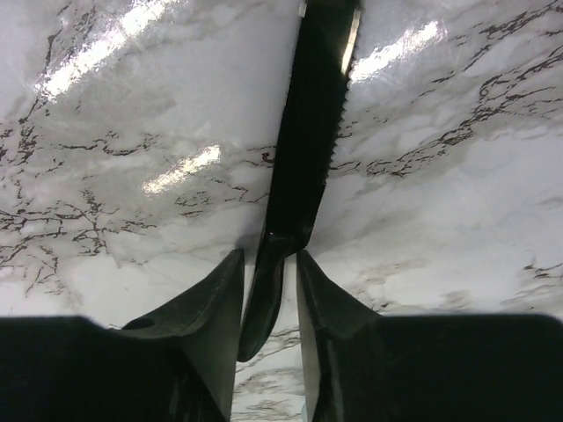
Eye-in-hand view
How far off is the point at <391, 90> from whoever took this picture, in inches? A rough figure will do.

Around 4 in

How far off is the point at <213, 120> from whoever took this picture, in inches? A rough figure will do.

Around 4 in

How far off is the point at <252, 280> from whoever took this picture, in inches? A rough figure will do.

Around 6 in

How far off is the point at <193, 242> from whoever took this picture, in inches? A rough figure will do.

Around 6 in

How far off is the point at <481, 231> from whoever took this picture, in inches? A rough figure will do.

Around 5 in

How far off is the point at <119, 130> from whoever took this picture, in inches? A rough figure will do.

Around 4 in

